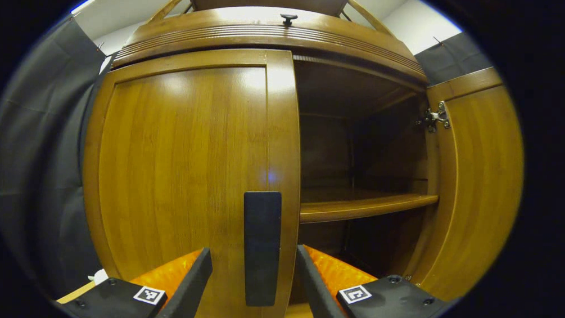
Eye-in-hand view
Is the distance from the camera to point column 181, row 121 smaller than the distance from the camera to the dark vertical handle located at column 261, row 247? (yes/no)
no
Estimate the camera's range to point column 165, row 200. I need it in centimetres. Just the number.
16.2
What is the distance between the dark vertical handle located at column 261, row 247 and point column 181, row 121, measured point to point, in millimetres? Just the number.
173
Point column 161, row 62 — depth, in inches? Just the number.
6.6
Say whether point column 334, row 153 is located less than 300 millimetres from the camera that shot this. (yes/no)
no
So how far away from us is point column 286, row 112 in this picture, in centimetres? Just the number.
19.2
